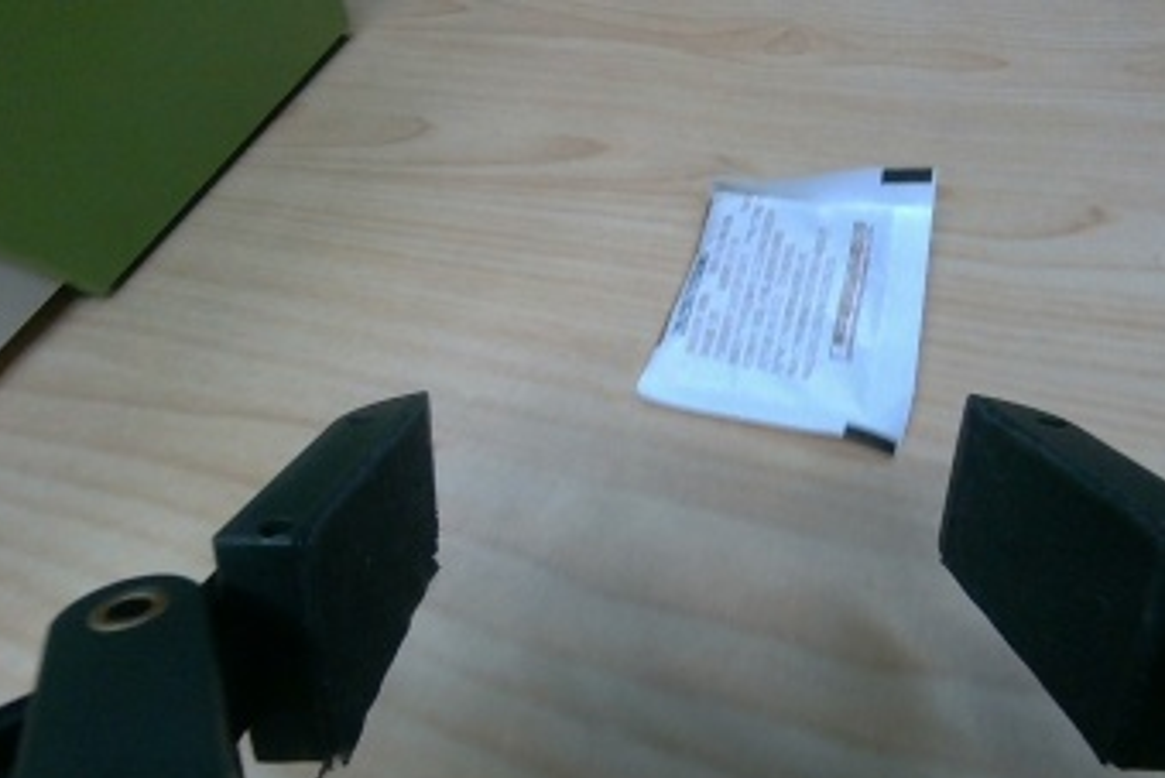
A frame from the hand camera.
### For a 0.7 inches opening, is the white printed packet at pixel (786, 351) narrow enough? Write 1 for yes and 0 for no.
0

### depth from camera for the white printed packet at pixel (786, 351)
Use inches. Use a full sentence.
Relative to the camera, the white printed packet at pixel (786, 351) sits at a depth of 5.6 inches.

